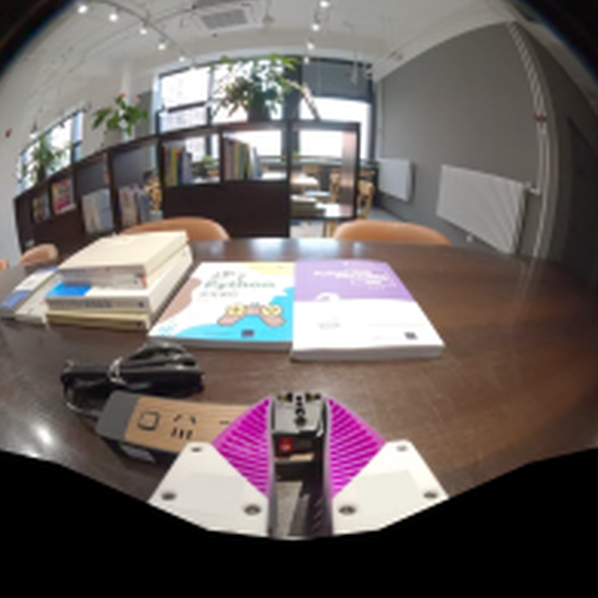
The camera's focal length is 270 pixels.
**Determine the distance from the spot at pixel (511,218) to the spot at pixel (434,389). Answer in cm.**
251.8 centimeters

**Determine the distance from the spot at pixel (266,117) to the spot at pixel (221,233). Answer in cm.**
103.2 centimeters

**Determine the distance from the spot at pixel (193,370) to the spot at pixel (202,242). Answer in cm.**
51.8 centimeters

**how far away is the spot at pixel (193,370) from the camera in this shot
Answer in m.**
0.248 meters

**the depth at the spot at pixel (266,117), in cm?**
131.2 centimeters

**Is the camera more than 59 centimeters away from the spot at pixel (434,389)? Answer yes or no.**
No

